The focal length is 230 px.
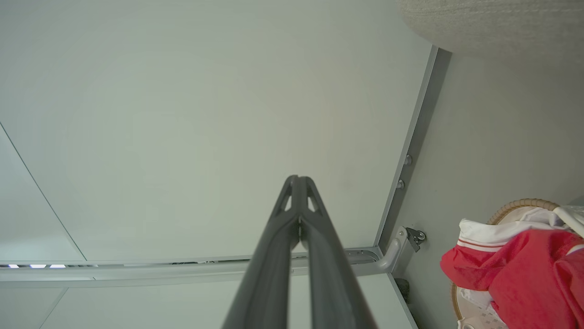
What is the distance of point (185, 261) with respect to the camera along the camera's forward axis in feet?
2.936

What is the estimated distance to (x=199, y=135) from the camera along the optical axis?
2.115 feet

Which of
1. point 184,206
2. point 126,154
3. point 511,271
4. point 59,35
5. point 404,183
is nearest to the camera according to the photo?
point 511,271

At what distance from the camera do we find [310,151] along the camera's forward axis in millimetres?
705

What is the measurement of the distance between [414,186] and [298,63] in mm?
576

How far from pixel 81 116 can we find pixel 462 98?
1.012 metres

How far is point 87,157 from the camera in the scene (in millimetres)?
635

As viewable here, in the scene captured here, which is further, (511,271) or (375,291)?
(375,291)

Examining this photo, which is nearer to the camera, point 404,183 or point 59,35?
point 59,35

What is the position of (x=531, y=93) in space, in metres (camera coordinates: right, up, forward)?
(0.464, 0.136, 0.409)

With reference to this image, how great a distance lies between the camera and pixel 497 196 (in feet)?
1.593

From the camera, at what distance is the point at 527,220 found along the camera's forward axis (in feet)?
1.061

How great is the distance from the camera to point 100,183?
2.230 ft

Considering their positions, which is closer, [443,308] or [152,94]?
[152,94]

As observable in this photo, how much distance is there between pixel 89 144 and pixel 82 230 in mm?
362

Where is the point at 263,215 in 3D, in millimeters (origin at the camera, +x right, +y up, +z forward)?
(-99, -187, 812)

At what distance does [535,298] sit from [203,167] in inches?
29.61

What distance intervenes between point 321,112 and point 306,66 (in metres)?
0.131

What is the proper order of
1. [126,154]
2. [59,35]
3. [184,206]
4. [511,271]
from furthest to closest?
[184,206]
[126,154]
[59,35]
[511,271]

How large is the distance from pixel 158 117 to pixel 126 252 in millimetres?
589

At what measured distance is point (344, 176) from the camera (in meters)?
0.763

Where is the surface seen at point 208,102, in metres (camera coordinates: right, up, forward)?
(-0.224, 0.167, 0.604)

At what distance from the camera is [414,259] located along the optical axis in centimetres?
79.4
